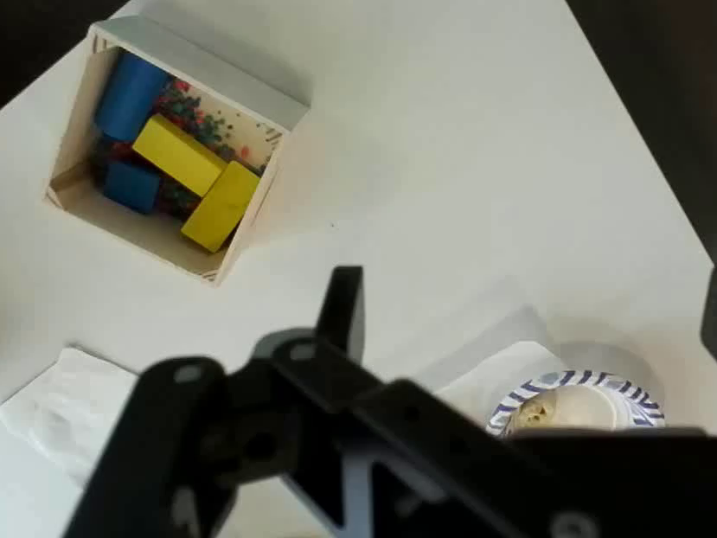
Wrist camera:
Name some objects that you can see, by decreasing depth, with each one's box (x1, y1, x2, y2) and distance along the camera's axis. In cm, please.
- white napkin: [435, 341, 567, 426]; 54.3 cm
- blue and white bowl: [486, 370, 665, 436]; 51.4 cm
- yellow block: [182, 161, 259, 253]; 46.7 cm
- blue cube: [103, 162, 161, 214]; 46.6 cm
- yellow block: [132, 114, 227, 196]; 45.5 cm
- blue cylinder: [94, 51, 169, 142]; 43.5 cm
- wooden box: [44, 16, 308, 284]; 40.5 cm

